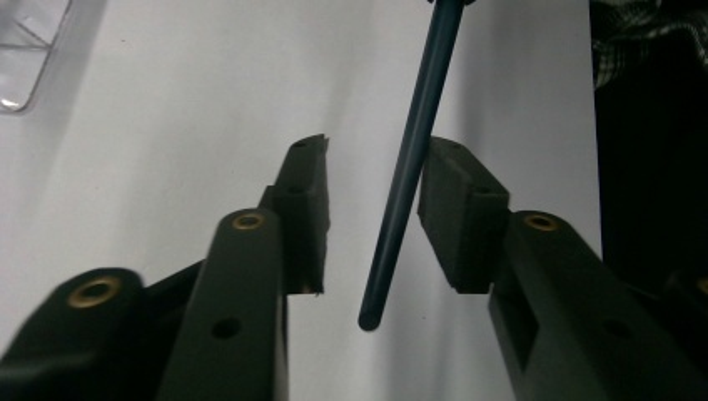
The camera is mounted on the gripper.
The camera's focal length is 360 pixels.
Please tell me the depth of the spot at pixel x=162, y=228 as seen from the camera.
Roughly 17.7 cm.
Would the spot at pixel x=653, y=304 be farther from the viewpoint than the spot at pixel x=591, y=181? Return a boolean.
false
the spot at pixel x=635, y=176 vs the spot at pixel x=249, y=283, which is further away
The spot at pixel x=635, y=176 is further.
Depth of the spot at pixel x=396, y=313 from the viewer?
Roughly 15.4 cm from the viewpoint.
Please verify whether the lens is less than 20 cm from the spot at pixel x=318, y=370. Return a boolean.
true
